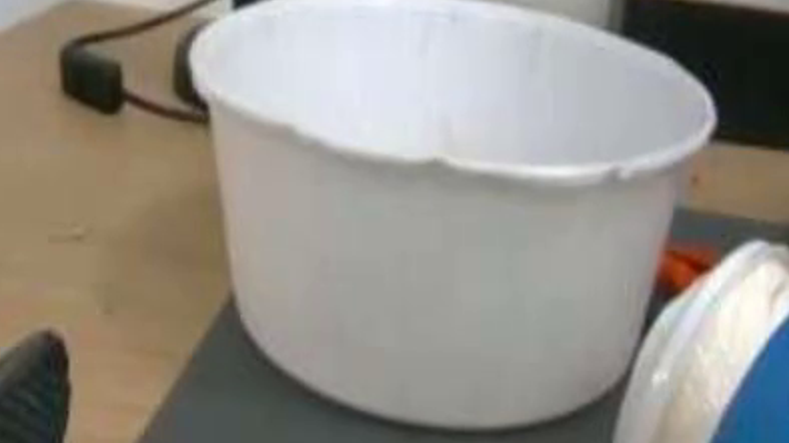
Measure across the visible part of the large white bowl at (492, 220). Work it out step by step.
True size ≈ 17.6 cm
Endpoints: (218, 166), (658, 254)
Apparent size = √((658 - 218)² + (254 - 166)²) = 449 px
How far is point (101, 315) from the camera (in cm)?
44.3
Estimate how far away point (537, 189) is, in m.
0.336
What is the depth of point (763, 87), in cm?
70.7
